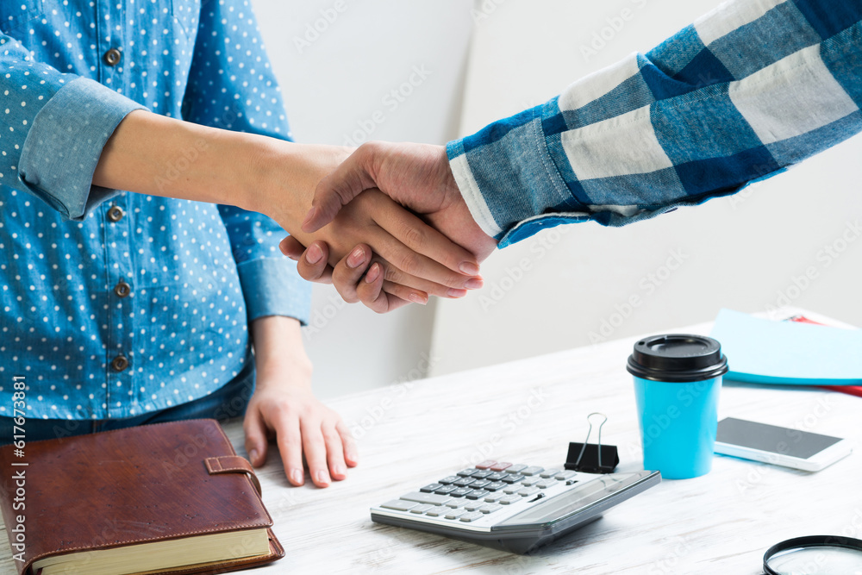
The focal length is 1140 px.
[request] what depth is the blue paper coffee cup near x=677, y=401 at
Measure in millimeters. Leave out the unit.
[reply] 978
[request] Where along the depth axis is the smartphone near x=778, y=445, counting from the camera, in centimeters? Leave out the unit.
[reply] 103.9
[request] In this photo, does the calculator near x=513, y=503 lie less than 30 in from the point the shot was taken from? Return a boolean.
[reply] false
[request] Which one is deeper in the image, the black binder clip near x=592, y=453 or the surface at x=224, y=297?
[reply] surface at x=224, y=297
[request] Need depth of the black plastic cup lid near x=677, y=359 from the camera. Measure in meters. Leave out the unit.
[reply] 0.964
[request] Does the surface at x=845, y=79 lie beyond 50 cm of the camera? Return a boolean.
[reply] true
